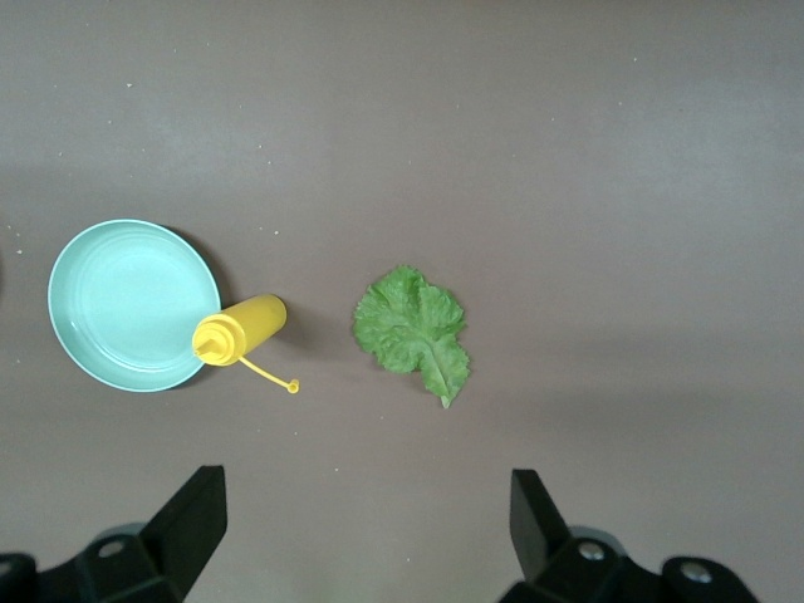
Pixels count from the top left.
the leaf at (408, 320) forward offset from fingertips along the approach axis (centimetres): 39
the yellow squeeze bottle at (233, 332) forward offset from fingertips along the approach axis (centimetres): 26
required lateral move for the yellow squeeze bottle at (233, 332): left
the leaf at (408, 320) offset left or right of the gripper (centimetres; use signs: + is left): -2
